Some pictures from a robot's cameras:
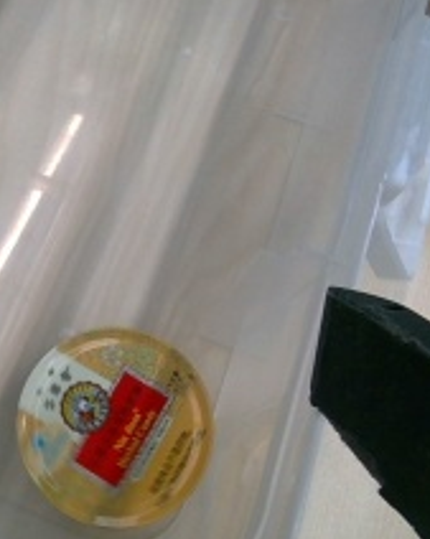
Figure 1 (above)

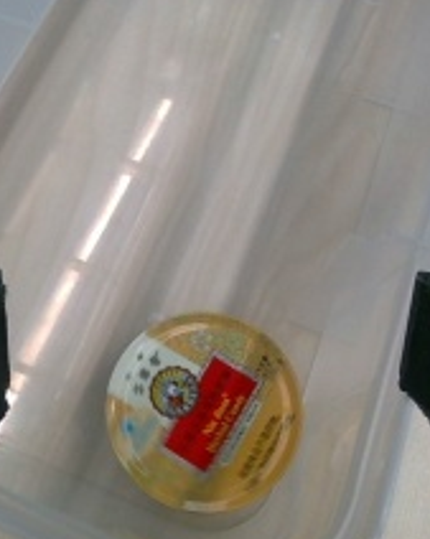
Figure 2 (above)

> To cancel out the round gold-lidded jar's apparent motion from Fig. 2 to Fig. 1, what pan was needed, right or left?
Left.
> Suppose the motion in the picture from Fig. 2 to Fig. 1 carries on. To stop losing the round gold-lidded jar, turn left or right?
Left.
